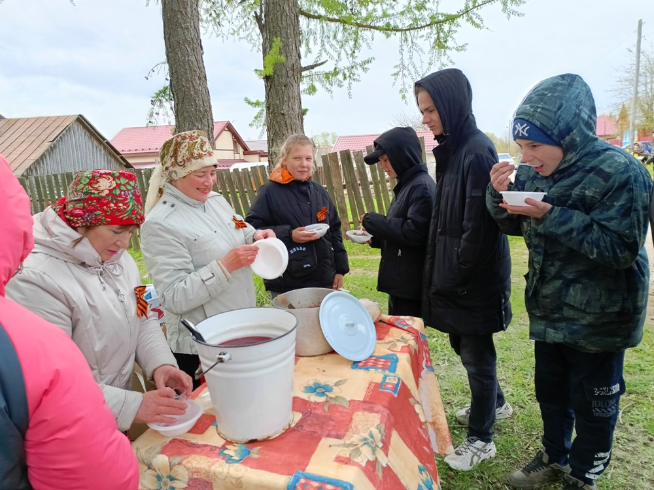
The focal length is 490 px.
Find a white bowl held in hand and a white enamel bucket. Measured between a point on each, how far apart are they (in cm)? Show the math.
White bowl held in hand: pixel (180, 421), depth ≈ 113.4 cm
White enamel bucket: pixel (250, 372), depth ≈ 99.7 cm
Difference in the image plane ≈ 23.8 cm
Depth difference = 113.4 - 99.7 = 13.7 cm
Total distance = √(difference in the image plane² + depth difference²) = √(23.8² + 13.7²) = 27.5 cm
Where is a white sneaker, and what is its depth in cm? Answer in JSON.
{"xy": [498, 413], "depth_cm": 222.4}
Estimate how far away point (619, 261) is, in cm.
140.1
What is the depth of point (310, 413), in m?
1.16
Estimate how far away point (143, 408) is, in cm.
112.7
